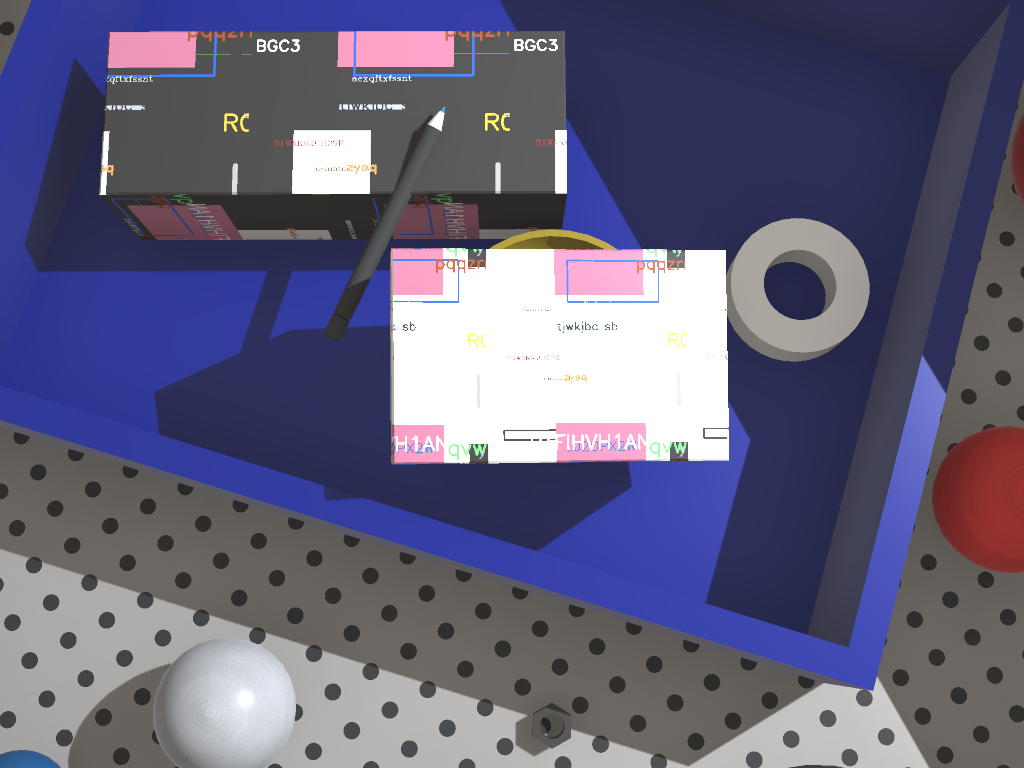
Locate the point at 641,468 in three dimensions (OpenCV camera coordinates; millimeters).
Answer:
(57, 37, 566)

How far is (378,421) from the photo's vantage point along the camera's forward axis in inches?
22.42

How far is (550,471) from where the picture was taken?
0.566m

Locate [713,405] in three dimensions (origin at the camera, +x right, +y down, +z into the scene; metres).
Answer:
(0.075, 0.008, 0.478)

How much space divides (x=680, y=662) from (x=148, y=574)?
0.234 meters

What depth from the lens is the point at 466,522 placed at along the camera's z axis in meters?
0.561

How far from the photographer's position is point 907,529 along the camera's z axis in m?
0.490

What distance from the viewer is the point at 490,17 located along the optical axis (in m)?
0.607

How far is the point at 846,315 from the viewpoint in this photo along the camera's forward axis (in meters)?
0.560

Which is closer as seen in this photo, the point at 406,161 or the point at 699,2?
the point at 406,161

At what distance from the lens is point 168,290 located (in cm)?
58.0

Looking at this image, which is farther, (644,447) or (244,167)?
(244,167)

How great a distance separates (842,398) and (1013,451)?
8.0cm

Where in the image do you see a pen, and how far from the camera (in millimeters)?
(385, 228), 523 millimeters

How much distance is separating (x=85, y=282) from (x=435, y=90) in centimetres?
18.5

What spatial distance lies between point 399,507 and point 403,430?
0.103 metres

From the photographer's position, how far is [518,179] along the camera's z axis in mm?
525

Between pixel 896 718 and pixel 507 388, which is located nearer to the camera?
pixel 507 388
